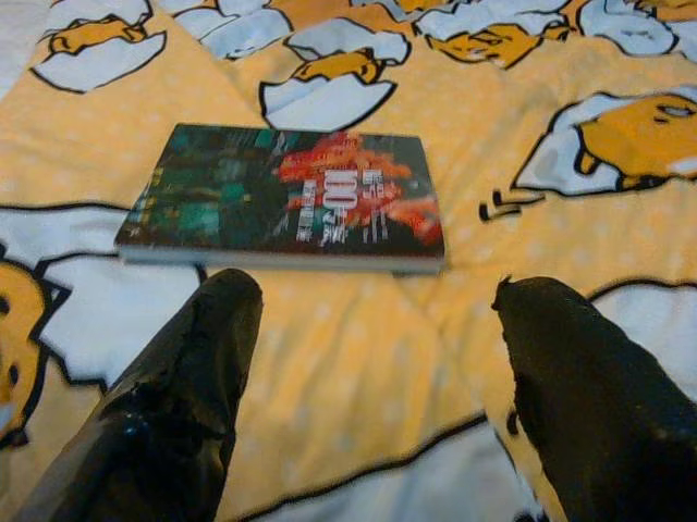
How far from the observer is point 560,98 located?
38.0 centimetres

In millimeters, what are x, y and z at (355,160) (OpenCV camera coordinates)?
(5, -72, 324)

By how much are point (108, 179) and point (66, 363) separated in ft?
0.446

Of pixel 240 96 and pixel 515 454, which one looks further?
pixel 240 96

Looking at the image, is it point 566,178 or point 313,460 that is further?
point 566,178

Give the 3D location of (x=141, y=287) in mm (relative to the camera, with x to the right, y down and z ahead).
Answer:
(-119, 17, 248)

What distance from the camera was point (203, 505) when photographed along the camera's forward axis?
66 millimetres

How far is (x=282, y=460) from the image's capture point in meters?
0.214

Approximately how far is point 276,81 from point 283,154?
0.140 metres

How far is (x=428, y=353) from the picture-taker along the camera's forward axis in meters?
0.227

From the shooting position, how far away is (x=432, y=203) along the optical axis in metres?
0.287

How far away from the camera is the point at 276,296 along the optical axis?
0.244 m

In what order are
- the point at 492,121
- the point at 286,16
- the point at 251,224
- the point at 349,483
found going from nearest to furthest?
the point at 349,483
the point at 251,224
the point at 492,121
the point at 286,16

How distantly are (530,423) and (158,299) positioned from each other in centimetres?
21.0

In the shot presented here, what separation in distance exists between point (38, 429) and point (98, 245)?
104mm

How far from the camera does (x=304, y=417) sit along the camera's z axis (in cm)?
21.5

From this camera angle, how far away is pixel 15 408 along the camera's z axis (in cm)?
22.2

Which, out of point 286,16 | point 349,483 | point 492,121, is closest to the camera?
point 349,483

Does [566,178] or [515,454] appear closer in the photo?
[515,454]

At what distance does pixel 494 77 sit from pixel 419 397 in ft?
1.065

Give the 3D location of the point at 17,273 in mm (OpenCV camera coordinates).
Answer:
(-184, 9, 240)

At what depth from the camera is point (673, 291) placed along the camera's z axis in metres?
0.248

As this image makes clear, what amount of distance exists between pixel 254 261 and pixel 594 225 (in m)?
0.214
